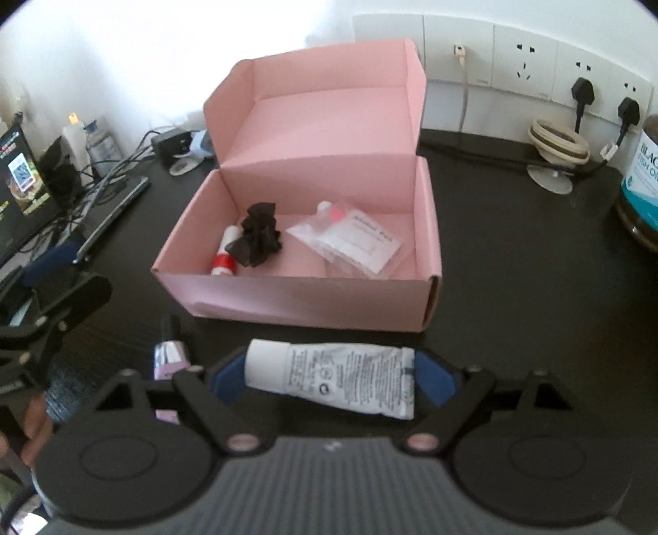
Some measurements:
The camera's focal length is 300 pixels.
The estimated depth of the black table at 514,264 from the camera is 7.9 in.
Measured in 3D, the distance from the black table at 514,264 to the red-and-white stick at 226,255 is 8.5 in.
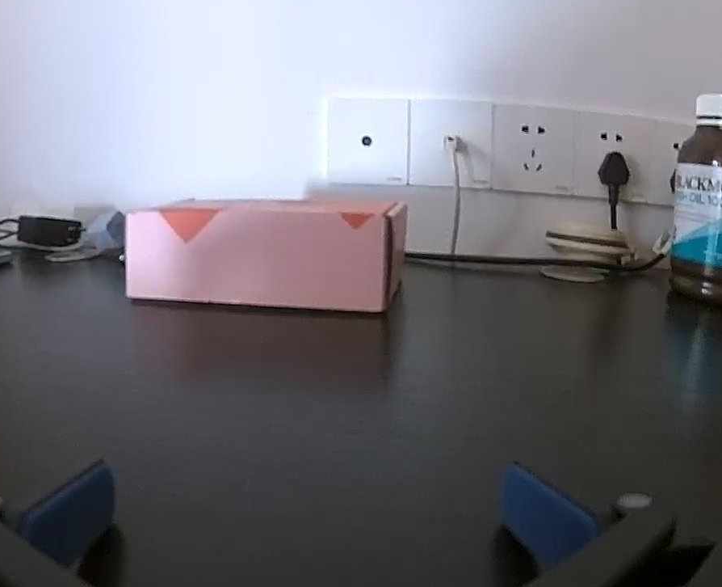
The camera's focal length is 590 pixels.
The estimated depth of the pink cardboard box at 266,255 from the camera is 13.9 in.
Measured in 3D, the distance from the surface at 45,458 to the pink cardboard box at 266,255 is 8.2 in.
